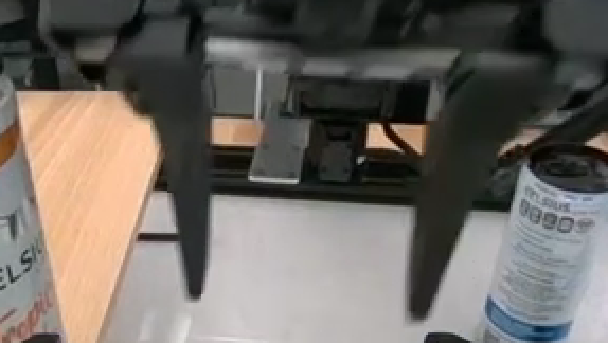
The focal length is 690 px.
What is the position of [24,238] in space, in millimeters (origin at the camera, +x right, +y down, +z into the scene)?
(-91, 21, 211)

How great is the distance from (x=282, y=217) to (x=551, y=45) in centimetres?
47.5

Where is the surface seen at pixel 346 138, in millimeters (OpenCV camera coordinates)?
(38, -31, 699)

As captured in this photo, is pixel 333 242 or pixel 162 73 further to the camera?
pixel 333 242

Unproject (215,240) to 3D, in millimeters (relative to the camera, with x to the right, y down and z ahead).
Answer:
(-84, 64, 635)

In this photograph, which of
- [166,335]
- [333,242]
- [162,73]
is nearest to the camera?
[162,73]

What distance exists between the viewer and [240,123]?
2.695 ft

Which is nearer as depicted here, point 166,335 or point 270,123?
point 166,335

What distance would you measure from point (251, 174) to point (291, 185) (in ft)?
0.140

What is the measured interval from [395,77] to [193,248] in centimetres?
8.5

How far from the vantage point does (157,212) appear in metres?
0.662

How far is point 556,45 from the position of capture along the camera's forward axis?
0.214 meters

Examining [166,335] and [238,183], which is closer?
[166,335]

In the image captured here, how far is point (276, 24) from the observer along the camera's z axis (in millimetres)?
224

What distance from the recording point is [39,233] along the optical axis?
0.222m

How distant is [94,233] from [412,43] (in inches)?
9.02

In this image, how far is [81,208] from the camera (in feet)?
1.320

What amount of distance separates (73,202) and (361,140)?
355 millimetres

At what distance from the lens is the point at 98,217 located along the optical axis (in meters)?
0.396

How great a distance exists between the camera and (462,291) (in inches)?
23.23

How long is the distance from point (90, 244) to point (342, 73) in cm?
20.3

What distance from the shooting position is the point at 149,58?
0.206 meters

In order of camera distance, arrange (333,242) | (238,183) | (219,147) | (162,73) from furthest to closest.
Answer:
(219,147), (238,183), (333,242), (162,73)
